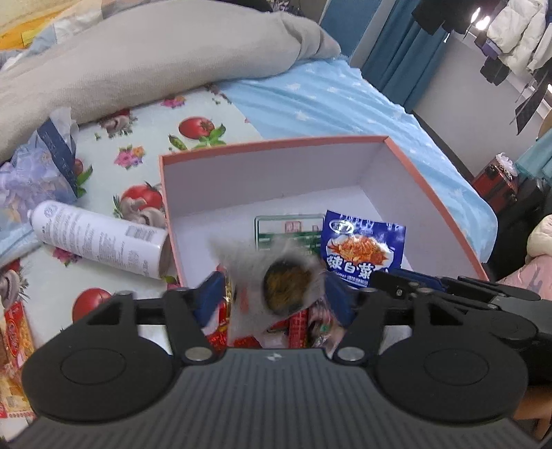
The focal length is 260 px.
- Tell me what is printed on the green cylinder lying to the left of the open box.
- The cylinder to the left of the open box is white, not green, and the print on it is too small to read clearly.
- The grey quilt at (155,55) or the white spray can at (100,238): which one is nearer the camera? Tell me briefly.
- Going with the white spray can.
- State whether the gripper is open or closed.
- The gripper is open, with its two jaws apart.
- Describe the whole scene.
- A black gripper is held over an open white box containing several packages, including a dark blue one. The box sits on a cloth with a red fruit and flower print, with a white cylinder beside it. Behind it are a grey quilt and light blue bedding, and clothes hang in the upper right.
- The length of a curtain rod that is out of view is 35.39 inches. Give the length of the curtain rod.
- The curtain rod is 35.39 inches long.
